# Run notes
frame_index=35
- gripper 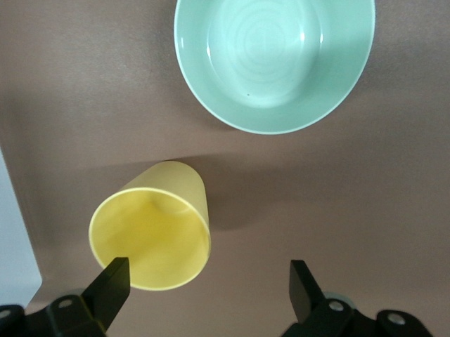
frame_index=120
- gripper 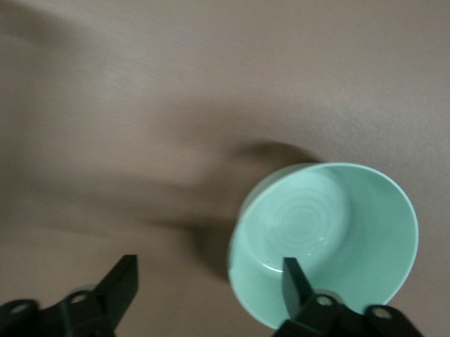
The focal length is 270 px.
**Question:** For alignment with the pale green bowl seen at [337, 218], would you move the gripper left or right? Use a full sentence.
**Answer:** For alignment with the pale green bowl seen at [337, 218], the direction of travel is right.

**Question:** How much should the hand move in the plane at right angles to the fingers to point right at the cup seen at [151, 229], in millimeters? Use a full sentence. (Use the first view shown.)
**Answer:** The lateral and vertical move bringing the gripper in line with the cup seen at [151, 229] is 54 mm to the left and 8 mm up.

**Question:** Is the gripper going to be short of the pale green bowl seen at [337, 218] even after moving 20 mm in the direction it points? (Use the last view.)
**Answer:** Yes.

